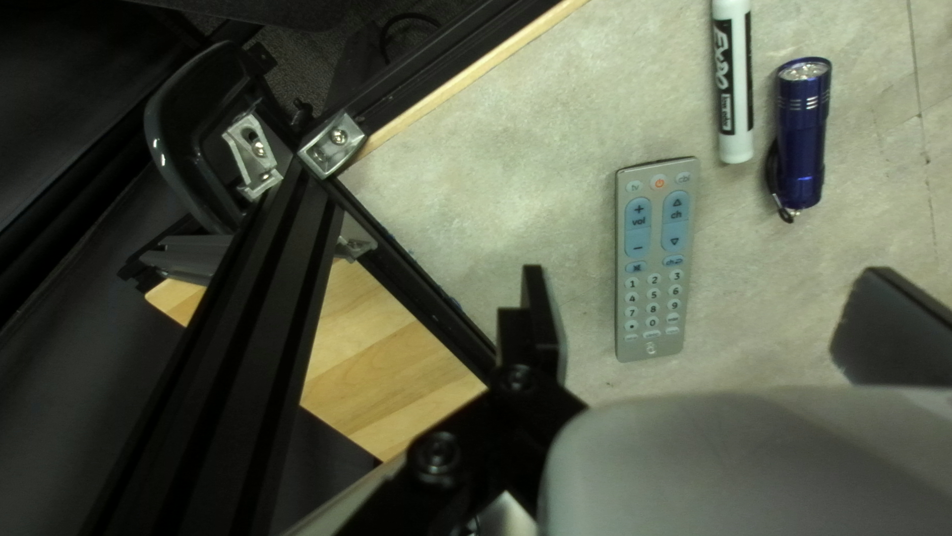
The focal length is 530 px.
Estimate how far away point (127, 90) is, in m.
0.790
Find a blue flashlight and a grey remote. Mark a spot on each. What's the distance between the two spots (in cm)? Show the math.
Blue flashlight: pixel (795, 159), depth: about 30.7 cm
Grey remote: pixel (656, 186), depth: about 30.7 cm
Difference in the image plane: about 8.2 cm
Depth difference = 30.7 - 30.7 = 0.0 cm
Total distance = sqrt(difference in the image plane^2 + depth difference^2) = sqrt(8.2^2 + 0.0^2) = 8.2 cm
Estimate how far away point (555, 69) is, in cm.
28.1
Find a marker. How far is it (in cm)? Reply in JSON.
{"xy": [729, 23], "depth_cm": 25.9}
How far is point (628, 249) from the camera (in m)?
0.329
